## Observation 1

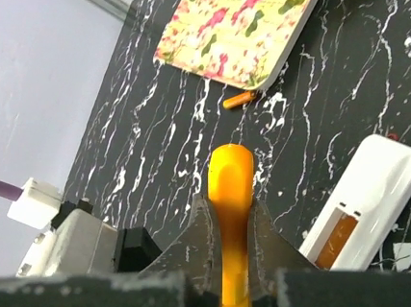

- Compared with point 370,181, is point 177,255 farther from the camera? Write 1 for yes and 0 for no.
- 0
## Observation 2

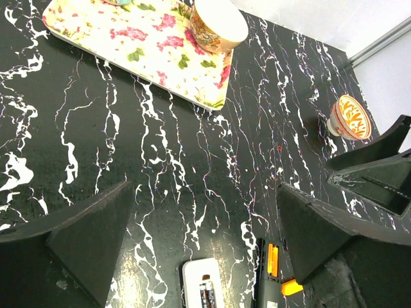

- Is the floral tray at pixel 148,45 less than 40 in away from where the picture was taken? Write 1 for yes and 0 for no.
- 1
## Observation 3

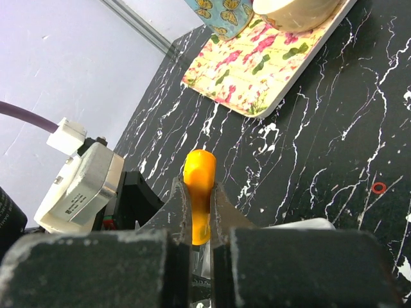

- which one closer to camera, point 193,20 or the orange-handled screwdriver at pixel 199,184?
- Of point 193,20 and the orange-handled screwdriver at pixel 199,184, the camera is closer to the orange-handled screwdriver at pixel 199,184.
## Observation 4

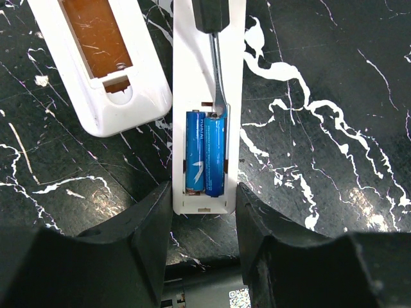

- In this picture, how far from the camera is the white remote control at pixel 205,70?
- The range from the camera to the white remote control at pixel 205,70 is 5.1 in.
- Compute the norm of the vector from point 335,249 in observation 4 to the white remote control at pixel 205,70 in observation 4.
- From point 335,249 in observation 4 to the white remote control at pixel 205,70 in observation 4 it is 4.5 in.
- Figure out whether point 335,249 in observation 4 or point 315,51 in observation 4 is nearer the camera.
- In the depth comparison of point 315,51 in observation 4 and point 335,249 in observation 4, the closer one is point 335,249 in observation 4.
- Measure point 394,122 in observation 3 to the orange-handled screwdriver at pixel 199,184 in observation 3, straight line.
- The distance from point 394,122 in observation 3 to the orange-handled screwdriver at pixel 199,184 in observation 3 is 7.2 in.
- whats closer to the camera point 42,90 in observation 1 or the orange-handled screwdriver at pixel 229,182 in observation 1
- Between point 42,90 in observation 1 and the orange-handled screwdriver at pixel 229,182 in observation 1, the one more in the foreground is the orange-handled screwdriver at pixel 229,182 in observation 1.
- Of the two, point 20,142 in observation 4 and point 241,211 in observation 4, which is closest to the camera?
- Comparing point 20,142 in observation 4 and point 241,211 in observation 4, the smaller distance from the camera belongs to point 241,211 in observation 4.
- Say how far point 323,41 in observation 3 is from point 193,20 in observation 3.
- Point 193,20 in observation 3 lies at a distance from point 323,41 in observation 3 of about 18.5 in.
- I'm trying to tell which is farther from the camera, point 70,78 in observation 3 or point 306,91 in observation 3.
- Out of point 70,78 in observation 3 and point 306,91 in observation 3, the one further from the camera is point 70,78 in observation 3.
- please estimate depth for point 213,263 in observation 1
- Point 213,263 in observation 1 has a depth from the camera of 3.4 in.
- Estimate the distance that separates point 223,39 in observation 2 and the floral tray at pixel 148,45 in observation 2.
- In the real scene, point 223,39 in observation 2 and the floral tray at pixel 148,45 in observation 2 are separated by 5.1 in, point to point.
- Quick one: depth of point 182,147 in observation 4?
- The estimated depth of point 182,147 in observation 4 from the camera is 5.3 in.
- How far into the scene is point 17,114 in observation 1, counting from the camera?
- Point 17,114 in observation 1 has a depth from the camera of 29.8 in.
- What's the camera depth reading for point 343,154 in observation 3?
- The camera sees point 343,154 in observation 3 at a depth of 8.8 in.
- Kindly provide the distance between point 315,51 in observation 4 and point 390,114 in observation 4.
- The segment joining point 315,51 in observation 4 and point 390,114 in observation 4 has a length of 2.9 in.
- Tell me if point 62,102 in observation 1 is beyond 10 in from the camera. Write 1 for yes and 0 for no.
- 1
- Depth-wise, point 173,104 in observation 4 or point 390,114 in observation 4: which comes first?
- Between point 390,114 in observation 4 and point 173,104 in observation 4, the nearer to the camera turns out to be point 173,104 in observation 4.
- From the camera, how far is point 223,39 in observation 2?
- In camera coordinates, point 223,39 in observation 2 has a depth of 17.1 in.
